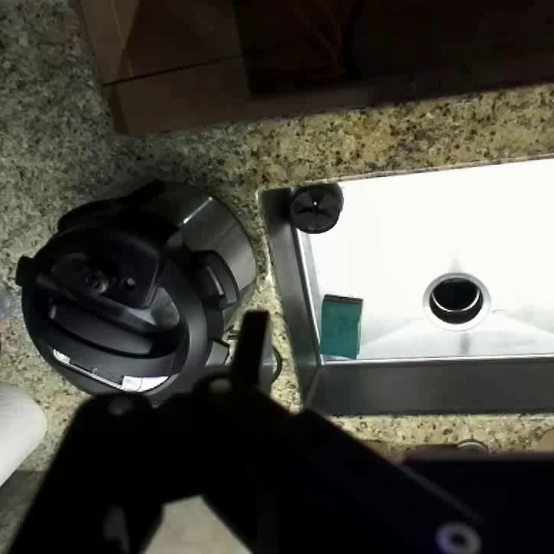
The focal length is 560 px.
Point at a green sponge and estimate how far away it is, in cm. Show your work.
Position in the image: (340, 308)
Opposite edges: (338, 355), (342, 297)
Size in the image = √((342 − 338)² + (355 − 297)²) = 58 px
Physical size ≈ 11.1 cm
Distance from the camera = focal length × physical size ÷ size in the image = 560 × 11.1 ÷ 58 = 107.2 cm
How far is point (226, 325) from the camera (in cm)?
67.6
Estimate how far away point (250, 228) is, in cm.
82.2
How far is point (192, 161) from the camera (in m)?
0.794
